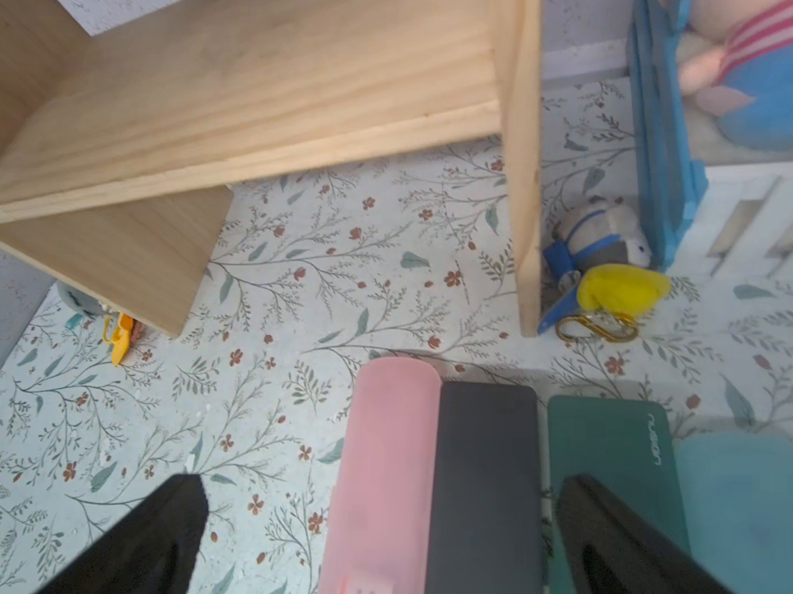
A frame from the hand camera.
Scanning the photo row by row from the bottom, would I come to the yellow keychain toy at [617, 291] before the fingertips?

no

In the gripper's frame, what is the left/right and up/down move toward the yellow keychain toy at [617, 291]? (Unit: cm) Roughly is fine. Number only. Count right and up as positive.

16, -4

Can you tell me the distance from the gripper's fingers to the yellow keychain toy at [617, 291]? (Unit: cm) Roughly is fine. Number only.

24

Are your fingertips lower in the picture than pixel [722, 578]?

no

